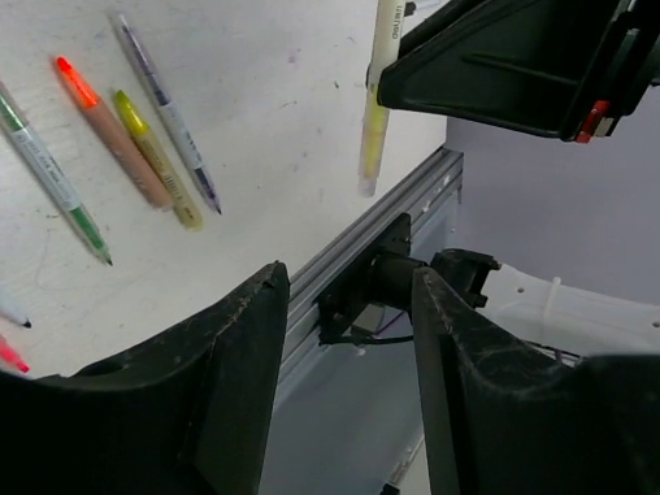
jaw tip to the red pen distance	20.9 cm
